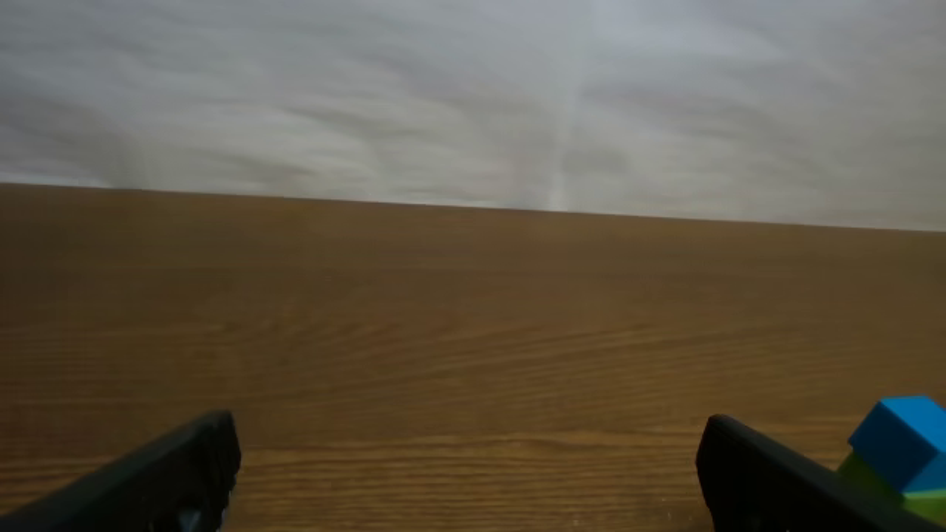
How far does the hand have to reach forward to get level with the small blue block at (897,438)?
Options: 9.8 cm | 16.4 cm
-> 9.8 cm
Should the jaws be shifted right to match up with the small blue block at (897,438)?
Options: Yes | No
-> Yes
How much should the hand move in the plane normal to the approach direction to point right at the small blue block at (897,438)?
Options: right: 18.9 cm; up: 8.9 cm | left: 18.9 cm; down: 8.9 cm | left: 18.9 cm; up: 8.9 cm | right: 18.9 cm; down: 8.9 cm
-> right: 18.9 cm; down: 8.9 cm
